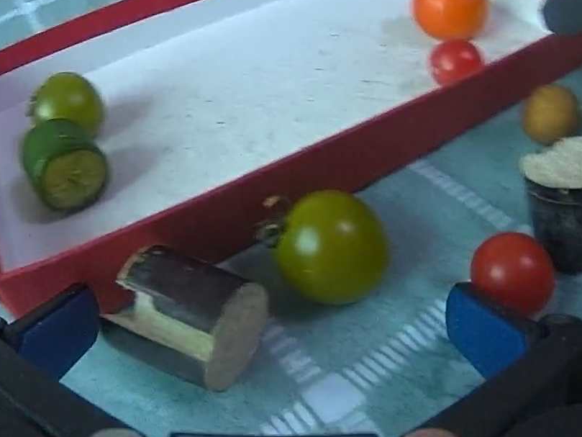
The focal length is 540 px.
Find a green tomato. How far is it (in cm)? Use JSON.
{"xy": [331, 253], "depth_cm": 14.8}
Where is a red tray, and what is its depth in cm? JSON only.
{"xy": [275, 74], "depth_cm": 27.4}
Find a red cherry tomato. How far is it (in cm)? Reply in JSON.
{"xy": [511, 266], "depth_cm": 13.4}
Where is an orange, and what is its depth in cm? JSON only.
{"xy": [451, 6], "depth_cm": 27.1}
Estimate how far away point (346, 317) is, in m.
0.158
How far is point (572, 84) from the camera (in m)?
0.243
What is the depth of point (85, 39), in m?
0.298
